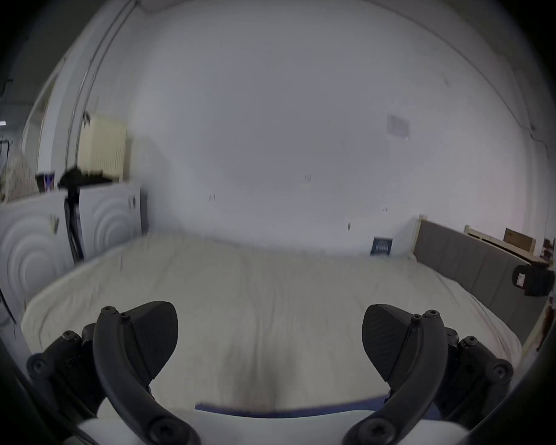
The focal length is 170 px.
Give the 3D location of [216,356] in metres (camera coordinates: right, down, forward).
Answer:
(-0.147, 0.328, 0.327)

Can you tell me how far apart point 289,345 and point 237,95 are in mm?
1380

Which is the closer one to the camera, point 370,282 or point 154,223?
point 370,282

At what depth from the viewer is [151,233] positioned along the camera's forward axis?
98.5cm

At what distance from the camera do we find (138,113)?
101.8 centimetres

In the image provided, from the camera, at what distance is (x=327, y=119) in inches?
39.65

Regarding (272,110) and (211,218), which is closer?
(272,110)

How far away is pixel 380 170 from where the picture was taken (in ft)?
3.512

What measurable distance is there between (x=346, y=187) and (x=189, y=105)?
130.0 cm

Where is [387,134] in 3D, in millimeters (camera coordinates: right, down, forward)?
(802, -635, 1004)

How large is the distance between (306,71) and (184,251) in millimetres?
1413

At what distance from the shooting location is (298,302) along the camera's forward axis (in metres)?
0.584

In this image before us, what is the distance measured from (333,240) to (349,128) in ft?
2.579

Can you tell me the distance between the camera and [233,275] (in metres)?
0.704

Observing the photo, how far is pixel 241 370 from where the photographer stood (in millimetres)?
304

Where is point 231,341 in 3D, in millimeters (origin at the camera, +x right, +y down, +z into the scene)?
(-119, 316, 383)

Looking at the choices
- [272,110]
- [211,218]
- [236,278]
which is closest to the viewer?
[236,278]

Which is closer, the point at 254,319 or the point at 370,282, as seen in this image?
the point at 254,319

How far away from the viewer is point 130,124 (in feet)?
3.414

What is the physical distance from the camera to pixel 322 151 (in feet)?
3.482

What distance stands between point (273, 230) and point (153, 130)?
4.202 feet

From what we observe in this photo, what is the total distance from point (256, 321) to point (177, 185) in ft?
3.699

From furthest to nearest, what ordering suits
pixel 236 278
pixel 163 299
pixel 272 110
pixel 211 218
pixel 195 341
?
pixel 211 218
pixel 272 110
pixel 236 278
pixel 163 299
pixel 195 341
